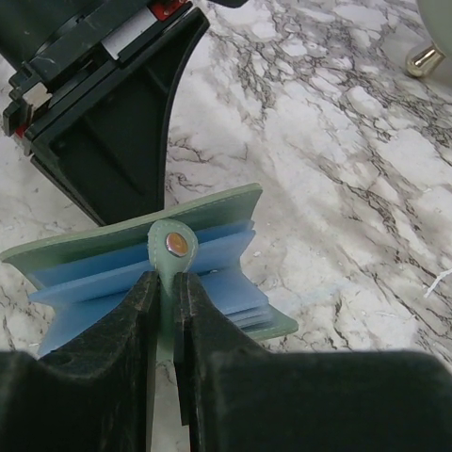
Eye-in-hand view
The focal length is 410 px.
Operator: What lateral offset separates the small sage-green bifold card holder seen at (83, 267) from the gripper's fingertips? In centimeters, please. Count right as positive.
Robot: -3
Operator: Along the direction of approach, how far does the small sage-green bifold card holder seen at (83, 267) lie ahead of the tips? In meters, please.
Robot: 0.01
